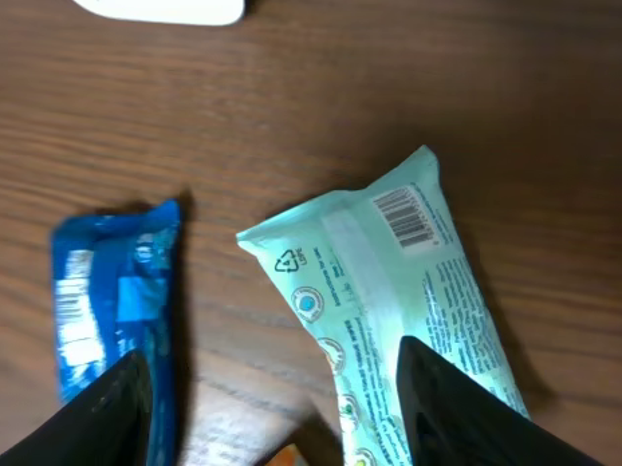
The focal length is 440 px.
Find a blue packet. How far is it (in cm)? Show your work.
Position in the image: (111, 249)
Opposite edges: (57, 330), (168, 333)
Apparent size = √((168 − 57)² + (333 − 330)²) = 111 px
Actual size ≈ 4.5 cm
Distance from the camera = focal length × actual size / apparent size = 440 × 4.5 / 111 = 17.8 cm
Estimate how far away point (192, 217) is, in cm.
20.0
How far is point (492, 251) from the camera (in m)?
0.18
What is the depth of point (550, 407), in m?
0.17
